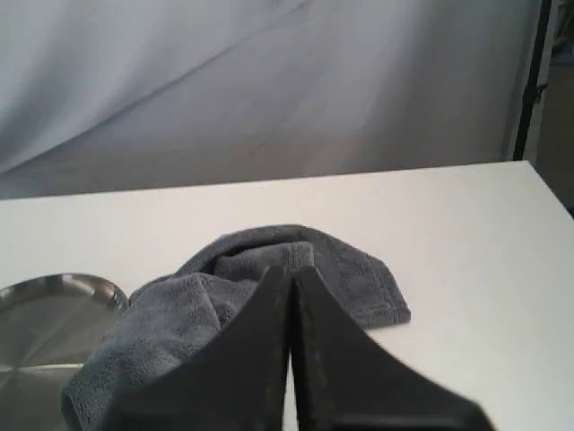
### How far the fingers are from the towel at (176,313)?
roughly 11.8 in

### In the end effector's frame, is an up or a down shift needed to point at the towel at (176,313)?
down

